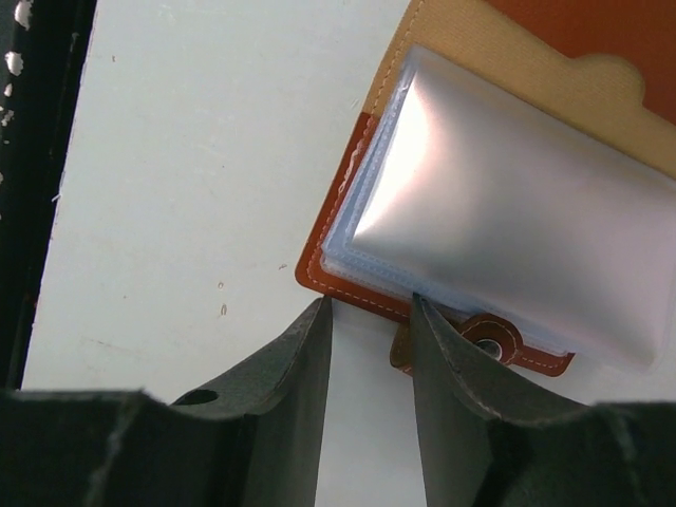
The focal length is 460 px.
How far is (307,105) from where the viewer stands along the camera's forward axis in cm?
13.2

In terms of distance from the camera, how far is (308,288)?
0.496ft

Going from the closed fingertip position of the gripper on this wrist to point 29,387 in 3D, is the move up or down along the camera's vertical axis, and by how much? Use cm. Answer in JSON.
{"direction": "down", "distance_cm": 2.9}

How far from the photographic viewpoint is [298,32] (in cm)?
12.5

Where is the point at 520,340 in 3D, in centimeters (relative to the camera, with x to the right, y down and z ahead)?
(5.5, 2.6, 13.2)

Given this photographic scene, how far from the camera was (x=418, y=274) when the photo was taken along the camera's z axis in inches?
4.94

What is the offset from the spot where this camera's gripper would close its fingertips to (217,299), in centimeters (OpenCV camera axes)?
(-5.0, -0.2, 0.3)

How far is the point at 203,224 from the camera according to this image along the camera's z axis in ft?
0.471

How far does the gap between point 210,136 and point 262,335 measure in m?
0.066

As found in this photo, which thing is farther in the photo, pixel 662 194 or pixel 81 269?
pixel 81 269

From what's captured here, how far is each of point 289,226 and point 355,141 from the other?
33mm

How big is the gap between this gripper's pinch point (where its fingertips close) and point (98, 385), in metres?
0.098

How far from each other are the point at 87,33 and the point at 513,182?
0.121 meters

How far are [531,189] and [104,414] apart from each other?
116 mm

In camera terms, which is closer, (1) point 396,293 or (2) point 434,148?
(2) point 434,148

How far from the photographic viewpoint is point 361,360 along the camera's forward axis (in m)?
0.161

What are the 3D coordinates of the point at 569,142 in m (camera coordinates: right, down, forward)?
(0.066, -0.032, 0.124)

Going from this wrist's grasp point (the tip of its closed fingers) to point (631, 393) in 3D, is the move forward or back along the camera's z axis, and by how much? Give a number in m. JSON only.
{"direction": "forward", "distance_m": 0.020}

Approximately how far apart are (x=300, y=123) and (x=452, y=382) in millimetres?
87

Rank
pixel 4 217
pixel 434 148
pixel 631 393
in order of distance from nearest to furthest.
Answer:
pixel 434 148
pixel 4 217
pixel 631 393

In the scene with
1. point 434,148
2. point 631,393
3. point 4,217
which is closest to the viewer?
point 434,148

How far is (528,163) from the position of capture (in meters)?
0.121

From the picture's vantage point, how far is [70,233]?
14.4 cm

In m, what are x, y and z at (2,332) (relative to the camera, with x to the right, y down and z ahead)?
(-0.108, 0.026, 0.156)

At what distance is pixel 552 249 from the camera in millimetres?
124

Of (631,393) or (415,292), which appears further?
(631,393)
